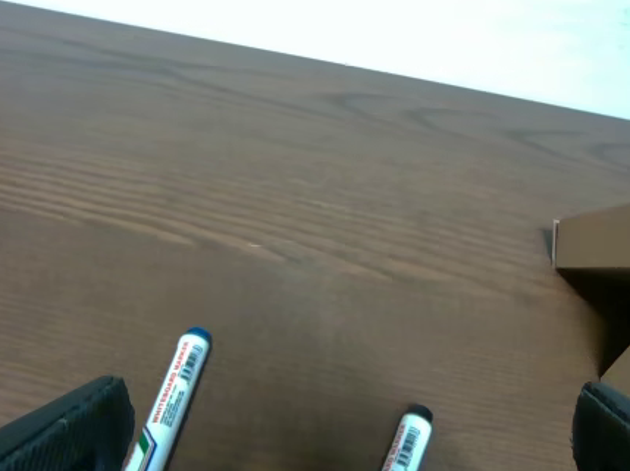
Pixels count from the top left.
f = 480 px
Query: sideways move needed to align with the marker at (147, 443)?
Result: With respect to the gripper tips, the lateral displacement of the marker at (147, 443) is 8.8 centimeters to the left.
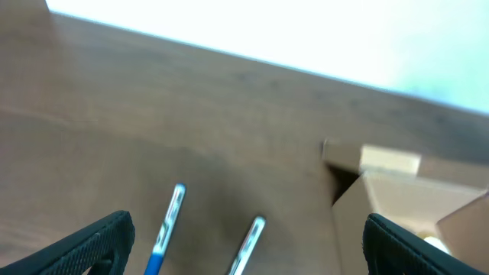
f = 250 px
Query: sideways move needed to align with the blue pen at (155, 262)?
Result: With respect to the gripper tips, the lateral displacement of the blue pen at (155, 262) is 10.7 centimeters to the left.
